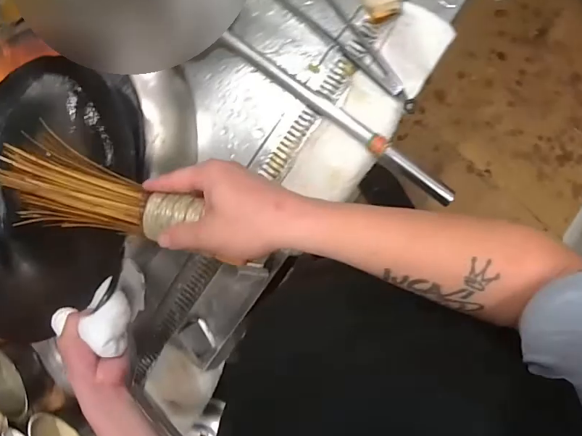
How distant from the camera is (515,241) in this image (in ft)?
1.04

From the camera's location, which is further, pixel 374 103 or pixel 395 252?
pixel 374 103

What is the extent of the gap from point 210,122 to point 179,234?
431 millimetres

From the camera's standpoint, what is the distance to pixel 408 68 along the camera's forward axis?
2.029ft

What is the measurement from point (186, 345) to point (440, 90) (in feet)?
3.52

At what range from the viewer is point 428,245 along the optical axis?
1.078 feet

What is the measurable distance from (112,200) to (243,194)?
14.0 centimetres

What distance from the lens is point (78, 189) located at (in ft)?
1.30

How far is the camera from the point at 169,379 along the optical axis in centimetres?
71.0

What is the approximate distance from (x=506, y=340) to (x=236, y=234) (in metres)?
0.23

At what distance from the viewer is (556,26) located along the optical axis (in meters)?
1.17

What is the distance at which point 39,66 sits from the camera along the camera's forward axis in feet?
2.04

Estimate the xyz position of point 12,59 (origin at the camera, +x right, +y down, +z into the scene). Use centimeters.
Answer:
(-47.2, -25.3, 60.8)

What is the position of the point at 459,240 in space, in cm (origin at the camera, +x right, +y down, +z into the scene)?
(12.7, 1.9, 32.1)

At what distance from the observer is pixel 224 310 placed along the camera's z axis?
2.287 feet

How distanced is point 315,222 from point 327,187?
1.074ft

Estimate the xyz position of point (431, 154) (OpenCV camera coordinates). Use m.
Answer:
(0.425, -0.188, 1.291)

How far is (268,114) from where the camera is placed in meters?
0.76

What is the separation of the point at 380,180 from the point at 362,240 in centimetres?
102.7
